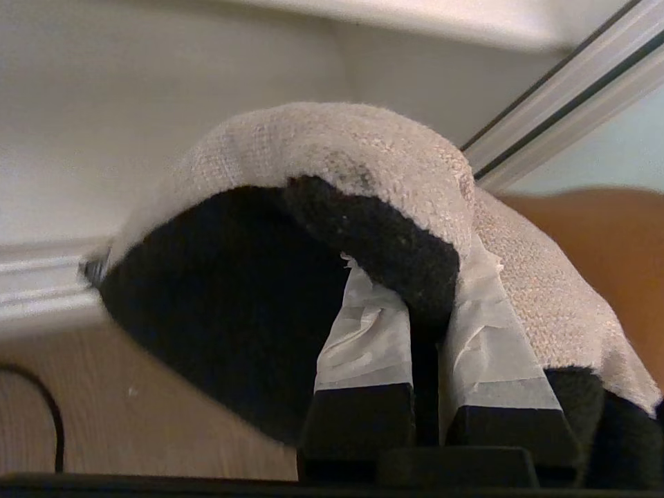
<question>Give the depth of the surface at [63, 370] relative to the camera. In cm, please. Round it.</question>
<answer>68</answer>
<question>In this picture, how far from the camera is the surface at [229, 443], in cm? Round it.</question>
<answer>74</answer>
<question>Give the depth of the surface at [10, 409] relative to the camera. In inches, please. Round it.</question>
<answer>25</answer>
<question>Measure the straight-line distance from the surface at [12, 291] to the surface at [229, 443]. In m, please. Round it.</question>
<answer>0.38</answer>
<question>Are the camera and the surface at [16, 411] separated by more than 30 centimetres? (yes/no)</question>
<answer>yes</answer>
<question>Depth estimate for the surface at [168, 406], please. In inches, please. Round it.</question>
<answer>28</answer>
